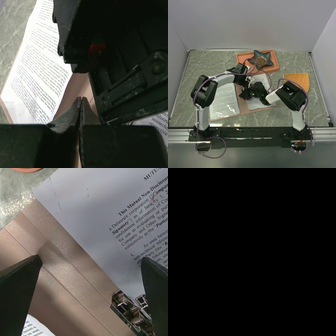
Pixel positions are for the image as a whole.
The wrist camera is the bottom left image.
The clip near 131,311, relative to the gripper: left side or right side? Return JSON.
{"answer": "right"}
